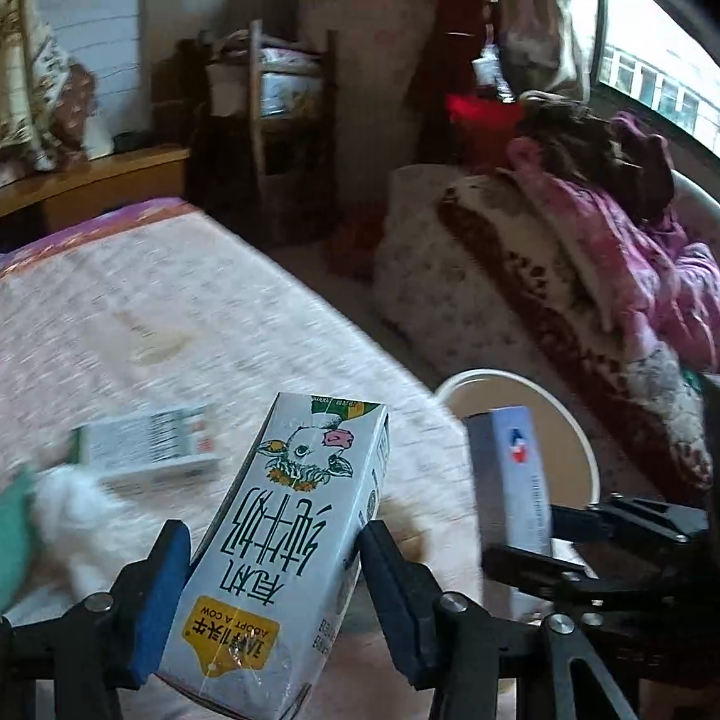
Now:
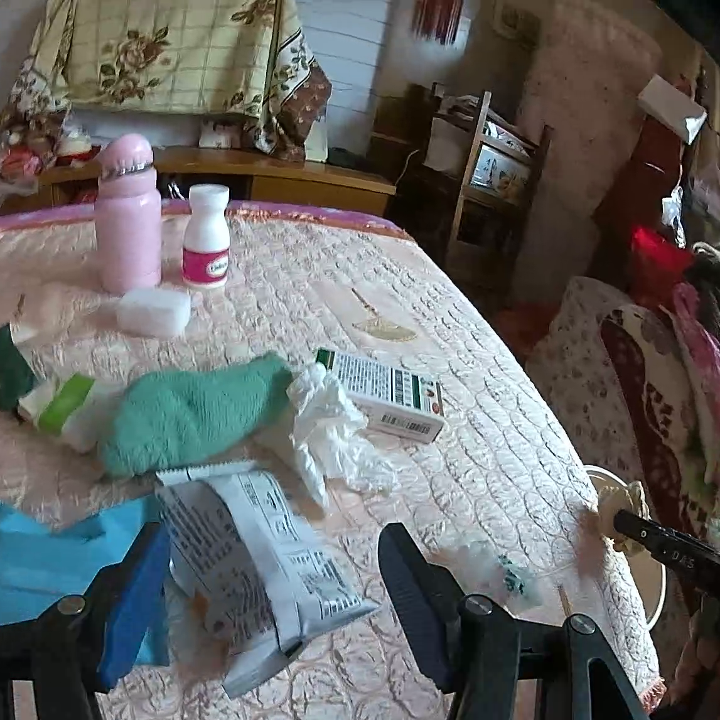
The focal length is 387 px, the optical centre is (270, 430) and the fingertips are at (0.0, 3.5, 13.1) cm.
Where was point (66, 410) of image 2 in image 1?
out of view
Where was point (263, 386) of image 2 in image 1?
[16, 515]
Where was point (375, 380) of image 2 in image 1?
[132, 442]
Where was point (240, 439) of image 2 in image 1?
[25, 574]
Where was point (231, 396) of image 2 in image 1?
out of view
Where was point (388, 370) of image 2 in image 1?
[147, 420]
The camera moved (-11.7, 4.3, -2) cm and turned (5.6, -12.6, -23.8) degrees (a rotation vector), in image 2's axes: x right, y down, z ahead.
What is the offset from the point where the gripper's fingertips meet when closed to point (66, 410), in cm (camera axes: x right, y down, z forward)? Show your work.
Same point in image 1: out of view, so can't triangulate
Estimated depth: about 23.2 cm
Right of the camera: about -13.6 cm
Down from the camera: about -1.4 cm
From the fingertips = (right, down, depth) - fingertips = (-13.6, -1.4, 23.2) - (0.0, 3.5, 13.1) = (-13.6, -4.9, 10.1) cm
Would closing now pinch that exact spot? no
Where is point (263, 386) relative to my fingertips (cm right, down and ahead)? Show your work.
Same point in image 1: (16, 515)
Lens distortion: too large to triangulate
Estimated depth: about 24.1 cm
Right of the camera = (x - centre x) * depth / focal length = (263 - 270) * 24.1 / 387 = -0.4 cm
Down from the camera = (y - centre y) * depth / focal length = (386 - 430) * 24.1 / 387 = -2.7 cm
From the fingertips = (right, down, depth) - fingertips = (-0.4, -2.7, 24.1) - (0.0, 3.5, 13.1) = (-0.4, -6.2, 11.0) cm
Would closing now pinch that exact spot? no
